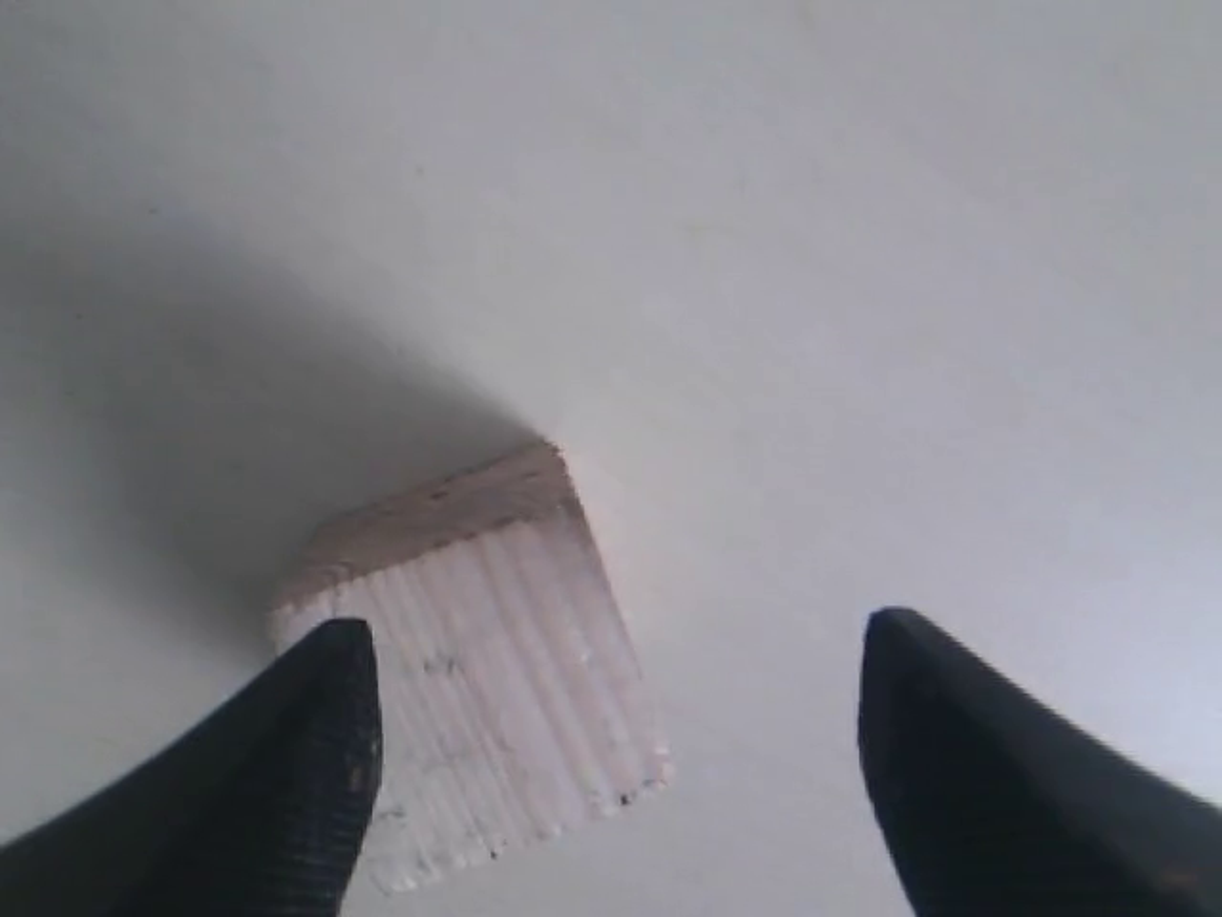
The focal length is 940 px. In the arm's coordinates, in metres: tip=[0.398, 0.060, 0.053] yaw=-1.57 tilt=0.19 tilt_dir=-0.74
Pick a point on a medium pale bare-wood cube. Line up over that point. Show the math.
Medium pale bare-wood cube: at (520, 725)
Spot straight below the gripper: (593, 596)
Gap right in the picture ≈ -0.011 m
Gap up in the picture ≈ -0.020 m
Picture right, in the arm's axes = (cos(yaw), sin(yaw)) = (cos(-1.57), sin(-1.57)) = (0.001, -1.000)
Picture up, in the arm's axes = (-sin(yaw), cos(yaw)) = (1.000, 0.001)
Move = gap right × picture right + gap up × picture up = -0.011 × (0.001, -1.000) + (-0.020) × (1.000, 0.001) = (-0.020, 0.011) m
New position = tip + move = (0.398, 0.060) + (-0.020, 0.011) = (0.378, 0.071) m
Distance to move = √((-0.020)² + 0.011²) = 0.023 m
Lined up before moving (within 0.02 m)? 0.023 ≥ 0.02, so no
